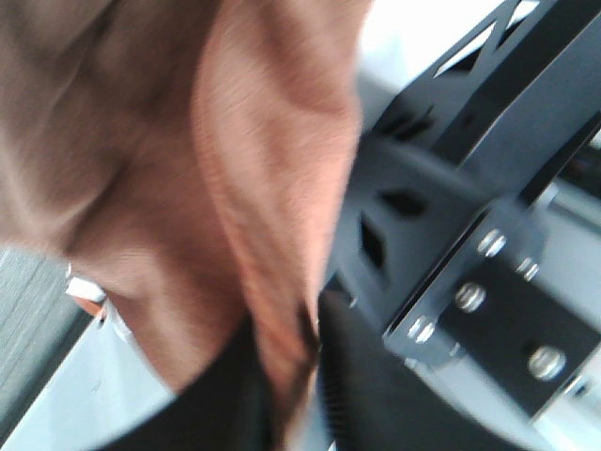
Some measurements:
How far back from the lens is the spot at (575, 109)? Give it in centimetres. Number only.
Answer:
27.4
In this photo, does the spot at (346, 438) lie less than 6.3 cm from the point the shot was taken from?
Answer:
Nope
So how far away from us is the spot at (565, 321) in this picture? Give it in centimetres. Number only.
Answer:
18.7
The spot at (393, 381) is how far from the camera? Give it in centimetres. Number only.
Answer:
7.7
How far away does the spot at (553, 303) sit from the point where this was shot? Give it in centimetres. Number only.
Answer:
19.4
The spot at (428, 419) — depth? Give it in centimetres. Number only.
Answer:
6.6
